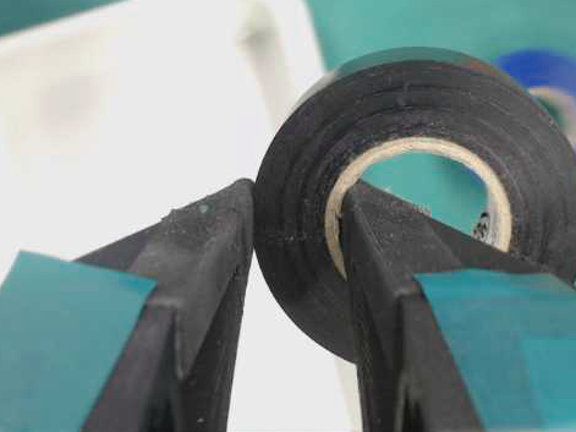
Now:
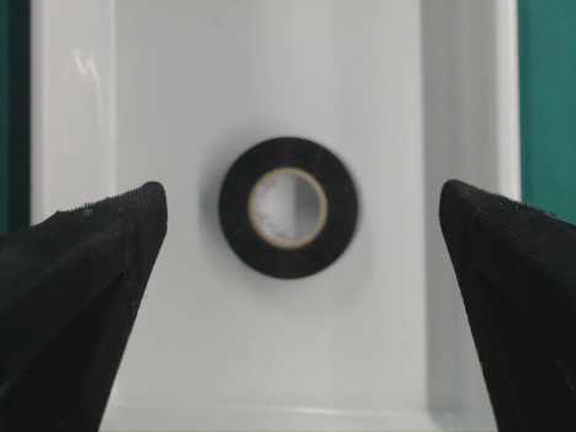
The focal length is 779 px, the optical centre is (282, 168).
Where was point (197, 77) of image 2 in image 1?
[88, 218]
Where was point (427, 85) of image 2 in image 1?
hidden
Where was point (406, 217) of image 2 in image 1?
hidden
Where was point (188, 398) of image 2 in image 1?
out of view
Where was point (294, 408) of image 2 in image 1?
out of view
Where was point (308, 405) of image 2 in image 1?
out of view
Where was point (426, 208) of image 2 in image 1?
hidden
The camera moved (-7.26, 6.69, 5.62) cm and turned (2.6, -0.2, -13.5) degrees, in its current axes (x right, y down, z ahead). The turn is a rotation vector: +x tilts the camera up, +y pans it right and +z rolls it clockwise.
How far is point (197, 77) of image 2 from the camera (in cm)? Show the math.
Same point in image 1: (88, 218)
Lens distortion: small
Corrected for the turn = (88, 218) rotated by (-2.6, 0.2, 13.5) degrees = (80, 207)
Shift in y = 207 - 77 = 130 px
Pixels from centre = 207 - 168 = 39 px
Depth = (focal length * move down - pixels from centre * move ahead) / shift = (779 * 6.69 - 39 * 5.62) / 130 = (5211.51 - 219.18) / 130 = 4992.33 / 130 = 38.4 cm
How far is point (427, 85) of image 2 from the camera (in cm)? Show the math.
Same point in image 1: hidden, so can't triangulate
Depth by eye ~ 36.6 cm
